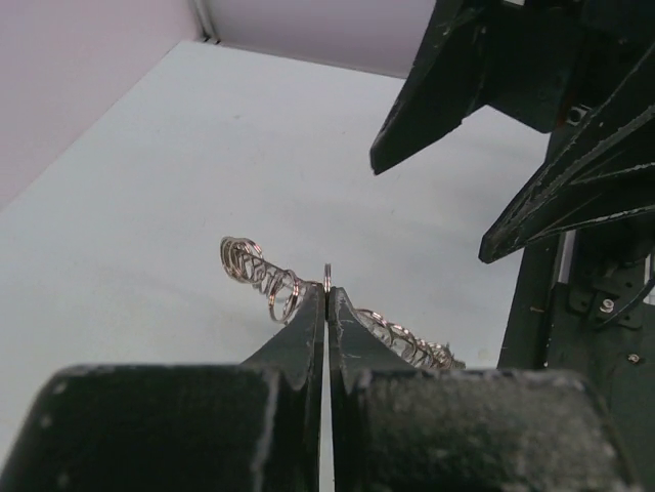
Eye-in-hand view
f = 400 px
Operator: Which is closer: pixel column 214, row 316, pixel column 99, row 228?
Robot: Pixel column 214, row 316, I think.
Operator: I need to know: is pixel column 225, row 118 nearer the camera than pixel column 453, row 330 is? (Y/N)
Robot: N.
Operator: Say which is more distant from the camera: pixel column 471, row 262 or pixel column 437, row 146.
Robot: Pixel column 437, row 146, it's more distant.
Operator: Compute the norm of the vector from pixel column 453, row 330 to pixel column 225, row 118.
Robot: Estimated: 0.479 m.
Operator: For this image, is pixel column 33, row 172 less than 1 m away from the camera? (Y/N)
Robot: Y.
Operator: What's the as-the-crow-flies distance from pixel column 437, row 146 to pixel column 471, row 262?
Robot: Around 0.195 m.
